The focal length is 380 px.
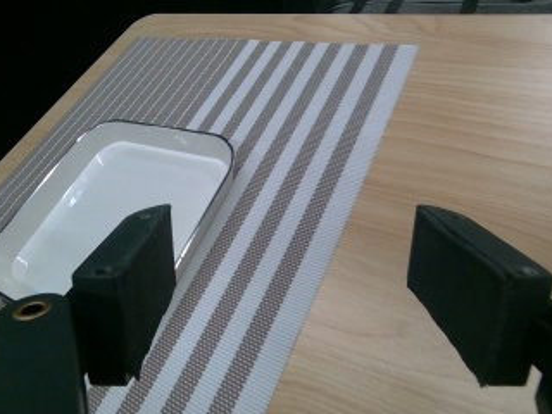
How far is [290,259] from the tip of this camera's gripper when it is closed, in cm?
10.1

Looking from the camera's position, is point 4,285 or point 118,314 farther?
point 4,285

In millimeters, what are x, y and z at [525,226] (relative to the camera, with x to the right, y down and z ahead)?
(123, 10, 190)

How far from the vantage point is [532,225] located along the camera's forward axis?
7.45 inches

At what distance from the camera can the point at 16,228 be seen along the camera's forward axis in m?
0.262

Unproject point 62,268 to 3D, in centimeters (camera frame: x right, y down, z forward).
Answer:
(-14.5, 4.2, 24.8)

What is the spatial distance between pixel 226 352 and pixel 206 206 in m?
0.097

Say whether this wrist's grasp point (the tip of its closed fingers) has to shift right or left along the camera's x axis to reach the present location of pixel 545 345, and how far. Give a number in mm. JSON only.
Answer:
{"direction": "right", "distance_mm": 43}

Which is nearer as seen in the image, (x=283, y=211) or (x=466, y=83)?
(x=283, y=211)

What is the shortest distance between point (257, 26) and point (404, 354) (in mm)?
312

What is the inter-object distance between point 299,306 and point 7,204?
265 millimetres

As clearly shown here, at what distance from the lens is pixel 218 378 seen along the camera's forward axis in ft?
0.605

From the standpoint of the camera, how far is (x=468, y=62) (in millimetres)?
263

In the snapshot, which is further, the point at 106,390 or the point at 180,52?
the point at 180,52

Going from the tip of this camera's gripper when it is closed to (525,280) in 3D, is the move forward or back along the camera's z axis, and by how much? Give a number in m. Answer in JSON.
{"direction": "back", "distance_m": 0.045}

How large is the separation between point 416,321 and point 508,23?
23.4 centimetres

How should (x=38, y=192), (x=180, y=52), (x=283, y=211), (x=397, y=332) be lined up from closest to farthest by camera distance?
(x=397, y=332) < (x=283, y=211) < (x=38, y=192) < (x=180, y=52)

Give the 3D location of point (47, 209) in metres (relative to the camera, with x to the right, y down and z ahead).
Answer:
(-0.176, 0.002, 0.280)

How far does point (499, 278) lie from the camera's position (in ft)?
0.230

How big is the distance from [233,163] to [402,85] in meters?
0.132

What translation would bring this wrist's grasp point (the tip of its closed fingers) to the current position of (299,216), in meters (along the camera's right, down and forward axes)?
(0.009, -0.001, 0.113)

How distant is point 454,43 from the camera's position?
0.276m

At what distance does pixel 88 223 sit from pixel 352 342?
7.86 inches

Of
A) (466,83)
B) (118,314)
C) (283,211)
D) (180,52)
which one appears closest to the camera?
(118,314)

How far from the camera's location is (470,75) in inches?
10.06

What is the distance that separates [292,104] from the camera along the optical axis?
0.927 feet

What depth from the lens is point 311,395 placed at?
0.170m
